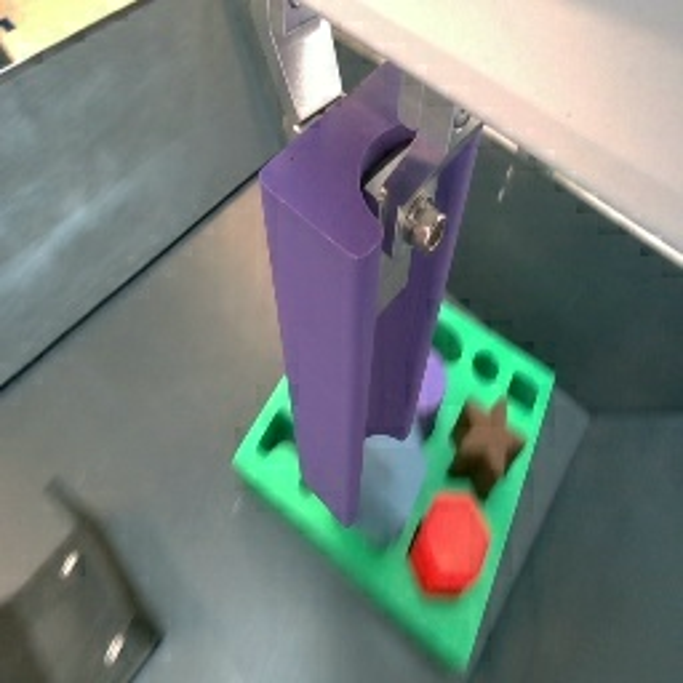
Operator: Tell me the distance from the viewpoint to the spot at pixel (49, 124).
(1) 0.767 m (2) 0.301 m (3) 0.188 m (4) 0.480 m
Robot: (4) 0.480 m
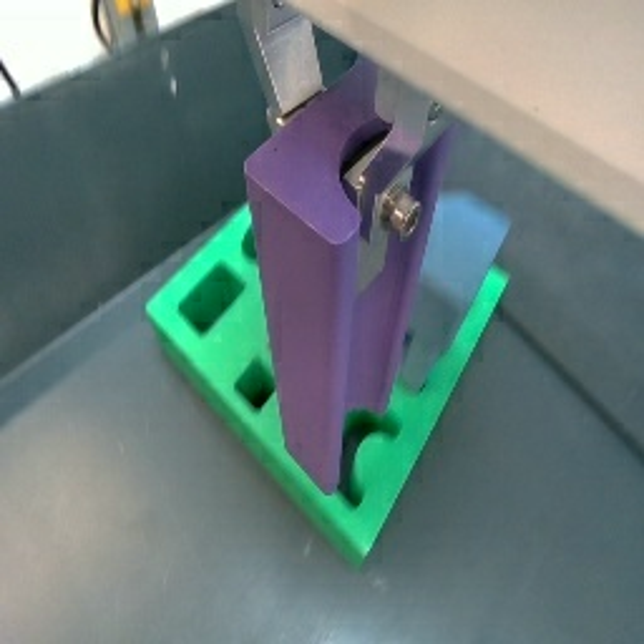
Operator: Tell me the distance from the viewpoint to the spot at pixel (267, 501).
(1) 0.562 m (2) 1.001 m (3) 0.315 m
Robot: (3) 0.315 m
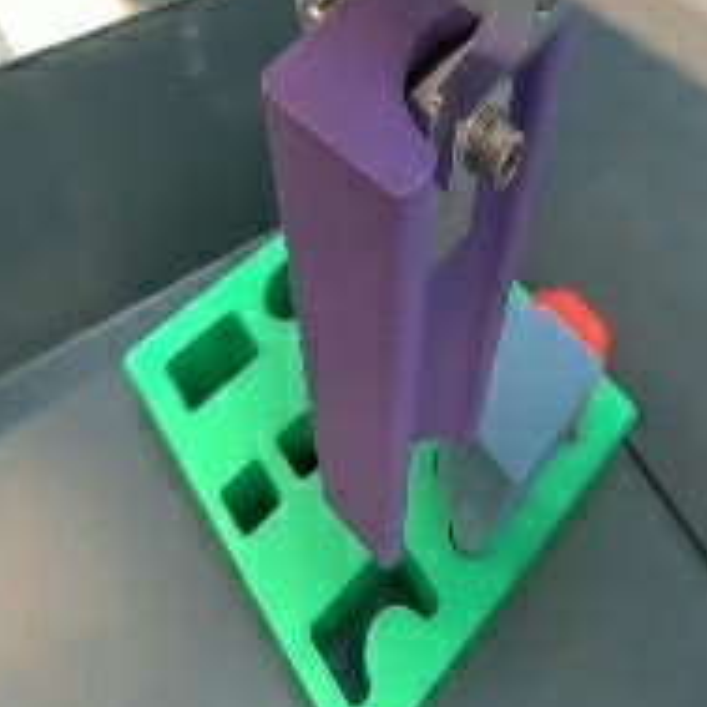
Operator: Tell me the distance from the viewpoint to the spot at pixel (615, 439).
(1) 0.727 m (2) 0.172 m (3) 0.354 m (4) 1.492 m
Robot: (3) 0.354 m
